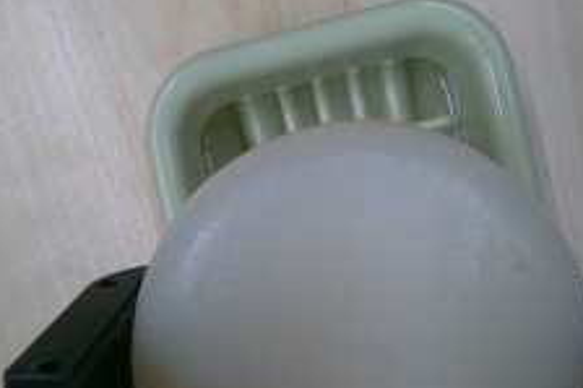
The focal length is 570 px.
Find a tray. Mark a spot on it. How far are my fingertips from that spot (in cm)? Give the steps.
Where the fingertips would meet: at (335, 293), depth ≈ 11.2 cm
Tray: at (188, 110), depth ≈ 12.8 cm
Forward = object depth - fingertip depth = 12.8 - 11.2 = 1.6 cm
Right of the fingertips ≈ -3.2 cm
Down from the fingertips ≈ -4.0 cm
Straight-line distance = √(forward² + right² + down²) = √(1.6² + (-3.2)² + (-4.0)²) = 5.4 cm
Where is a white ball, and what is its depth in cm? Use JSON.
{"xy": [365, 345], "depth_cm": 7.0}
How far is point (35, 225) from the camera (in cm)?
16.7
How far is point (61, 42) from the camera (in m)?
0.160
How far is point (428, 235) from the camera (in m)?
0.068
